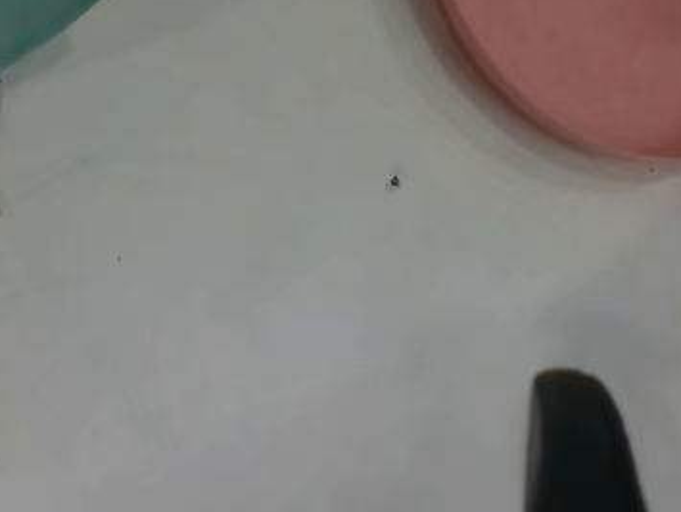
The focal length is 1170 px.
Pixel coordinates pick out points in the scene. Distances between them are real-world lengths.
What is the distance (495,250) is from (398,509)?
0.109 meters

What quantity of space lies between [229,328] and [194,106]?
82 millimetres

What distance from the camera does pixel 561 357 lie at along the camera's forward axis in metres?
0.443

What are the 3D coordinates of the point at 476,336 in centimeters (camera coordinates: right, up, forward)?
(5.0, -3.0, 43.3)

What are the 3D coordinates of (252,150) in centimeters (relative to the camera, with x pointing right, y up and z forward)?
(-3.2, 3.8, 42.1)

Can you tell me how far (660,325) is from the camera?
465 mm

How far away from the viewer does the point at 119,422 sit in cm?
37.3

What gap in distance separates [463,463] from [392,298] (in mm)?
63

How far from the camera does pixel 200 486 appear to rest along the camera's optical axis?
377 mm

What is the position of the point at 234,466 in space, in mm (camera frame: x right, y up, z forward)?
(-34, -68, 383)

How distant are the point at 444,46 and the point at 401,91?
0.030 m

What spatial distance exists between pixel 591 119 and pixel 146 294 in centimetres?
20.3

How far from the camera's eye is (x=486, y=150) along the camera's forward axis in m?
0.464

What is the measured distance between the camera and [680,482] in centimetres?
44.3

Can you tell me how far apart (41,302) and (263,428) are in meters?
0.082

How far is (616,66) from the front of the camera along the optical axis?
19.59 inches

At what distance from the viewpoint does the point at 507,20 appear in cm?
48.1

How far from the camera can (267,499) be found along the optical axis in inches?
15.08
